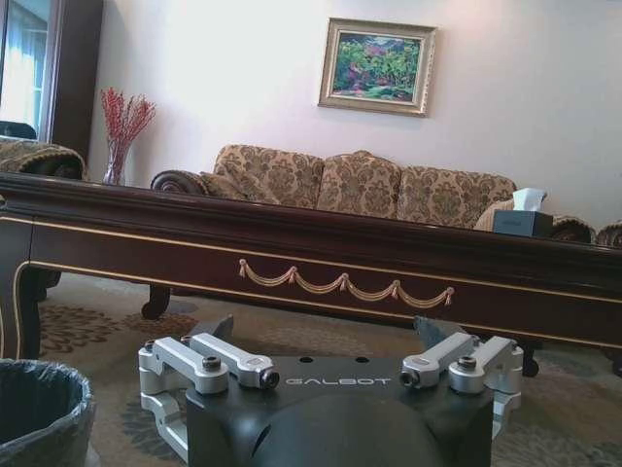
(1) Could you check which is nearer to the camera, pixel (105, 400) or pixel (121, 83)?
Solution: pixel (105, 400)
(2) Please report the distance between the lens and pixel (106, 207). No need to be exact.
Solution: 0.8 m
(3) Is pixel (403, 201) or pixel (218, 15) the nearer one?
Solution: pixel (403, 201)
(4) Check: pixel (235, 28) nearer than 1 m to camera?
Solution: no
